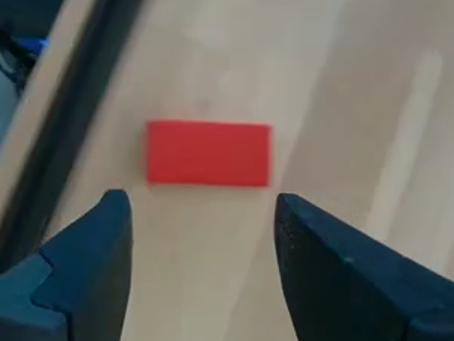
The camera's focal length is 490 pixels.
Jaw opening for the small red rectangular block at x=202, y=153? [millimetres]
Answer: 29 mm
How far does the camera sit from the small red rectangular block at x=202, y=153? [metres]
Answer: 0.234 m
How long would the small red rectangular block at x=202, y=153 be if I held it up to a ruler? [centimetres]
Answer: 5.9 cm
